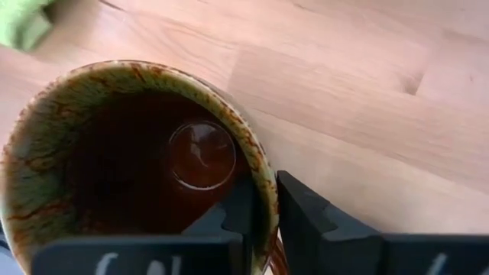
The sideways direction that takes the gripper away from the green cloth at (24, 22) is right.
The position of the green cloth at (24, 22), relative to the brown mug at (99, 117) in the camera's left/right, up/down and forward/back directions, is 11 cm left, 8 cm up and 9 cm forward.
